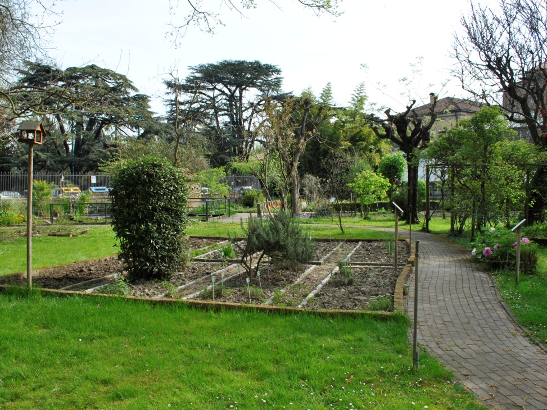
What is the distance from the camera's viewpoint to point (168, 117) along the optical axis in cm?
3990

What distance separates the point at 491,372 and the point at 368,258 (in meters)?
5.40

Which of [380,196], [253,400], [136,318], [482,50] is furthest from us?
[380,196]

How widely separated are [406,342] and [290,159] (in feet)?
38.7

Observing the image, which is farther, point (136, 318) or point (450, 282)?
point (450, 282)

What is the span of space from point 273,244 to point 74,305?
3.02 meters

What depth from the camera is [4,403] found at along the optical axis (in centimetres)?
322

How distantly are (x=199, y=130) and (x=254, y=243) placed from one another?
33833mm

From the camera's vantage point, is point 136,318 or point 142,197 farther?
point 142,197

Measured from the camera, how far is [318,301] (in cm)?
581

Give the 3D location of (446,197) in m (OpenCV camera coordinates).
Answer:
(5.78, -0.24, 15.16)

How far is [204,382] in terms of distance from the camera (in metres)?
3.52

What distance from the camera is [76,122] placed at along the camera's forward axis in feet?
127

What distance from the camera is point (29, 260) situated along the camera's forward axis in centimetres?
622

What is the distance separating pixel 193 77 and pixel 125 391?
38261 millimetres

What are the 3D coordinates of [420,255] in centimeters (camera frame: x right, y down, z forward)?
(325, 112, 1001)

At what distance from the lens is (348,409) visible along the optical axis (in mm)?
3123

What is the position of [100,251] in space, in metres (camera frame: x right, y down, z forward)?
(-4.05, 1.10, 10.28)

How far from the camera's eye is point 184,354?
13.3 feet

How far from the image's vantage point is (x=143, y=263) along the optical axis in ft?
22.0

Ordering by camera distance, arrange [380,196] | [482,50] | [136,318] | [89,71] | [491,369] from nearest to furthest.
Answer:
1. [491,369]
2. [136,318]
3. [482,50]
4. [380,196]
5. [89,71]

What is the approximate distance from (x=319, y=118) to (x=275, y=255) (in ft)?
51.2

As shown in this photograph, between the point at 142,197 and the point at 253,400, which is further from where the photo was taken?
the point at 142,197
